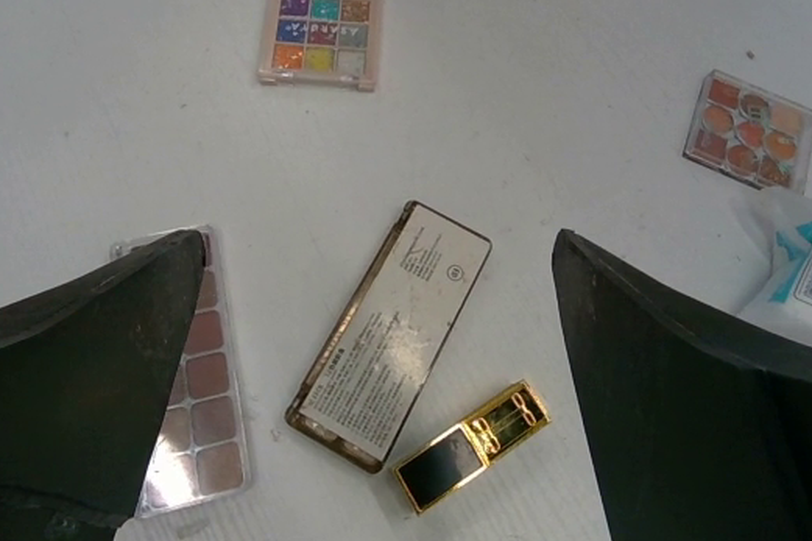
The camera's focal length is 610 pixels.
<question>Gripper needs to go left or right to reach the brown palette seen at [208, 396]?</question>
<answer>left</answer>
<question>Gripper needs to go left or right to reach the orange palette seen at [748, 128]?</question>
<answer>right</answer>
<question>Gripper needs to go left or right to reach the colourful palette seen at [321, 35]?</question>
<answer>left</answer>
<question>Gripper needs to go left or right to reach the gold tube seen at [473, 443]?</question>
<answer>right</answer>
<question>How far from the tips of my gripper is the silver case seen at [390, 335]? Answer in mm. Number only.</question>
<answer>165</answer>
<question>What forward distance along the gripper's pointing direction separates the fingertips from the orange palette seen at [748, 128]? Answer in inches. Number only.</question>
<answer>7</answer>
